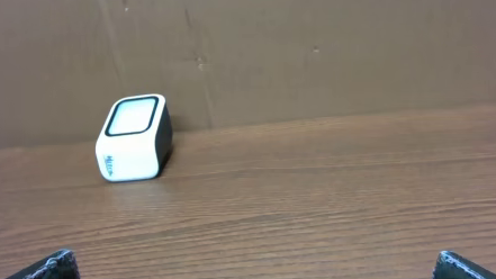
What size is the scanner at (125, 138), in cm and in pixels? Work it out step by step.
Physical size ≈ 11.0 cm
Edges: (97, 141), (172, 135)
Size in the image = √((172 - 97)² + (141 - 135)²) = 75 px
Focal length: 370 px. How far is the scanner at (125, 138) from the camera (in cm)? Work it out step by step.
Depth = focal length × physical size / size in the image = 370 × 11.0 / 75 = 54.3 cm
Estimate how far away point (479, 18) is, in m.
0.534
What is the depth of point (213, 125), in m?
0.664
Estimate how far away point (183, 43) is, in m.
0.606
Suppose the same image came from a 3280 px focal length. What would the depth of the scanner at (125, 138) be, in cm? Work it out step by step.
Depth = focal length × physical size / size in the image = 3280 × 11.0 / 75 = 481.1 cm
